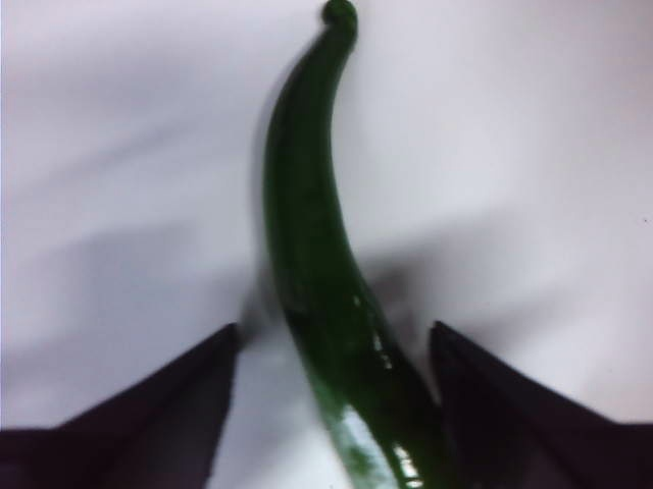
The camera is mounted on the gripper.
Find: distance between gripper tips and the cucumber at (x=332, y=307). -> 0.018m.
